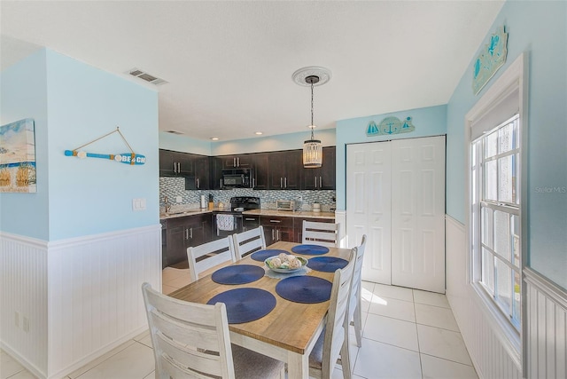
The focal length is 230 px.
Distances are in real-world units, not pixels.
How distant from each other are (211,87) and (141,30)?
2.87ft

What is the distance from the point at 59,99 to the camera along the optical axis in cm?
175

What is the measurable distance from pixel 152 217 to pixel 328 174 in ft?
9.21

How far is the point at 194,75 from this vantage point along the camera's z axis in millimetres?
2084

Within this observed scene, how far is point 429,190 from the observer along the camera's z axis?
3.00 meters

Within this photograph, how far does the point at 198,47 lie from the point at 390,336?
114 inches

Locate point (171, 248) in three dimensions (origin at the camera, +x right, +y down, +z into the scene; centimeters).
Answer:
(-190, 101, 396)

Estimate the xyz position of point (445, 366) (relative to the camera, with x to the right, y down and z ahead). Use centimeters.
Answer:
(125, 136, 180)

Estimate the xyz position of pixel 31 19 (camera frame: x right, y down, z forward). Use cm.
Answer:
(-150, -101, 140)

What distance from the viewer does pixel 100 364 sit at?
73.0 inches

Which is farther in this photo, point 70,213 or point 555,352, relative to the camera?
point 70,213

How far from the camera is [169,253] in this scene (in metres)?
3.93

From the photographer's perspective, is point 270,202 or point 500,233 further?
point 270,202

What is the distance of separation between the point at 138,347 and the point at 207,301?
1381 mm

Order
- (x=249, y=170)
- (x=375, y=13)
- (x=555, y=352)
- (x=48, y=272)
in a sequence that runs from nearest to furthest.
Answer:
1. (x=555, y=352)
2. (x=375, y=13)
3. (x=48, y=272)
4. (x=249, y=170)

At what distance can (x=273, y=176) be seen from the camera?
4.60 meters

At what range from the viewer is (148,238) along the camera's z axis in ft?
7.72

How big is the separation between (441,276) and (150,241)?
3.46 m

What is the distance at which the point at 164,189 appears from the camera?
177 inches

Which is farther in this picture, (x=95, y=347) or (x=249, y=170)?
(x=249, y=170)

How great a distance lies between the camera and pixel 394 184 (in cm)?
319

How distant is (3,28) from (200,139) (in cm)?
361

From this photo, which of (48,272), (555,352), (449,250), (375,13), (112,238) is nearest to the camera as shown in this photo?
(555,352)
